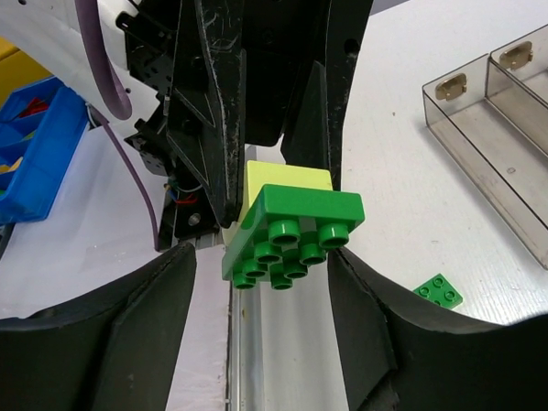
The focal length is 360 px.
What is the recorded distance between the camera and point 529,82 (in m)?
0.436

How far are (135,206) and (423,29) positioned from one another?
0.547m

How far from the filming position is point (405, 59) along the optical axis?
54.3cm

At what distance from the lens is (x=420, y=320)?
7.1 cm

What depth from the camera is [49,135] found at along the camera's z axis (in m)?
0.717

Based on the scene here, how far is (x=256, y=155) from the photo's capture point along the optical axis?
56.1 cm

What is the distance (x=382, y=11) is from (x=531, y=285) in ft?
1.695

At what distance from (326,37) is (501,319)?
11.91 inches

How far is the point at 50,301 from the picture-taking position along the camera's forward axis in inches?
21.96

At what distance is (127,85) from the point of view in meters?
0.413

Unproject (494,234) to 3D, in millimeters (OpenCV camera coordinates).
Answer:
(223, 30, 359)

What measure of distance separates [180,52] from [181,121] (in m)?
0.032

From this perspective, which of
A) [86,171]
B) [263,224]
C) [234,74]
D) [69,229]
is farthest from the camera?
[86,171]

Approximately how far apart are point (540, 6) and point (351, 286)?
603 mm

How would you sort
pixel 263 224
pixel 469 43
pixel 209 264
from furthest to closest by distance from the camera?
pixel 469 43 > pixel 209 264 > pixel 263 224

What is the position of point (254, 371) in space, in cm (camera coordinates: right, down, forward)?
(-2.1, 17.8, 38.2)

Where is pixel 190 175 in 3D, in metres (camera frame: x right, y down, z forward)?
(-0.119, -0.043, 0.513)

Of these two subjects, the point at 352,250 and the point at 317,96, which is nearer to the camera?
the point at 317,96

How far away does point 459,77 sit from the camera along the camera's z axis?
0.415 m

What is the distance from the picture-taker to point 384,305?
0.274ft

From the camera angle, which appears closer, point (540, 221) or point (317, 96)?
point (317, 96)

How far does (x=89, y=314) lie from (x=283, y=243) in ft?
0.178

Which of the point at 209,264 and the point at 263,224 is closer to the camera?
the point at 263,224
